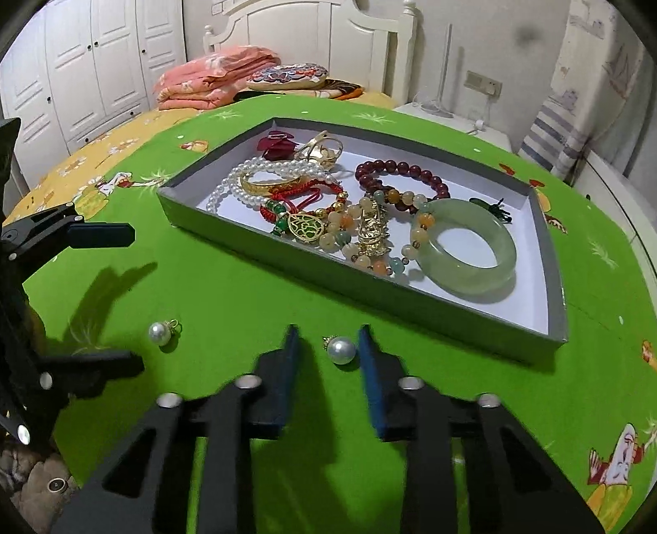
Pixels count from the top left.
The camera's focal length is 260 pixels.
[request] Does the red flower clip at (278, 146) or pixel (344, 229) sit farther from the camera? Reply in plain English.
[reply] Seen from the camera, of the red flower clip at (278, 146) and pixel (344, 229) the further one is the red flower clip at (278, 146).
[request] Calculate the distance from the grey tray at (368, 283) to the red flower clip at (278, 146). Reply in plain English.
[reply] The Euclidean distance from the grey tray at (368, 283) to the red flower clip at (278, 146) measures 17.8 centimeters.
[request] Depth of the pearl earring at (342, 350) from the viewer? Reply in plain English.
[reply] From where the picture was taken, the pearl earring at (342, 350) is about 11.7 centimeters away.
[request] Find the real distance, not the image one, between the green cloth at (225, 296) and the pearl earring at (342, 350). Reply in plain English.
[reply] A string stretched from the green cloth at (225, 296) to the pearl earring at (342, 350) would measure 7.7 centimeters.
